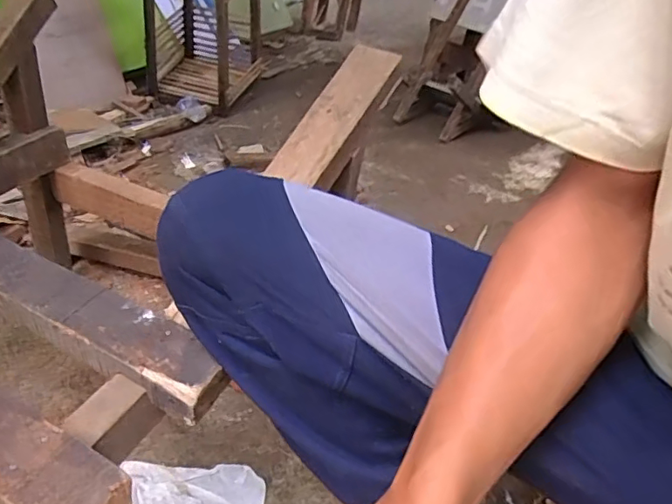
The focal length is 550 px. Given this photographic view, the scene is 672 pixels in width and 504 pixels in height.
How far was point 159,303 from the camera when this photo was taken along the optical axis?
1.00 meters

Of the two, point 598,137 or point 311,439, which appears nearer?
point 598,137

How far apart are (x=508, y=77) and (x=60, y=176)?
29.39 inches

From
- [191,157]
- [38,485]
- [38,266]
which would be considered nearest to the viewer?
[38,485]

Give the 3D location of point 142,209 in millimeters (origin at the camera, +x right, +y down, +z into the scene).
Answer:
(-293, -65, 796)

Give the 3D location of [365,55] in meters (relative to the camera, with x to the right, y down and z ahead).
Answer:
(0.026, -0.212, 0.629)

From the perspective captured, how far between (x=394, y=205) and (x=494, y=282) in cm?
118.0

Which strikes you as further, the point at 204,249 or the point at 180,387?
the point at 180,387

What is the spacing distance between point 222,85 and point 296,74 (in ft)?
2.01

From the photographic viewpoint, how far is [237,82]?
191.1 centimetres

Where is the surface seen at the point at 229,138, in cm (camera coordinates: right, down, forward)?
(-33.2, -34.7, 166.9)

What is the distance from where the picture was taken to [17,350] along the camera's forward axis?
83.5 centimetres

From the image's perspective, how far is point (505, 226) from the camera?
149.3 centimetres

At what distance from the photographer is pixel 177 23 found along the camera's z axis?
6.111 feet

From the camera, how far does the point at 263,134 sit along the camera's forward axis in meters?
1.75

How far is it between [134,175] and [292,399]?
3.622 feet

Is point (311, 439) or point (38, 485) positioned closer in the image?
point (38, 485)

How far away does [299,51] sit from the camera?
266.0 centimetres

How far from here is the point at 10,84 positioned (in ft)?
2.36

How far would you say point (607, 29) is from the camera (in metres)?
0.29

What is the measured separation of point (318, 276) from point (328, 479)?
0.22 metres

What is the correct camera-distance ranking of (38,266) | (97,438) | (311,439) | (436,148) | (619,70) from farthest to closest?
(436,148) → (38,266) → (311,439) → (97,438) → (619,70)

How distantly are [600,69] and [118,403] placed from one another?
1.311 ft
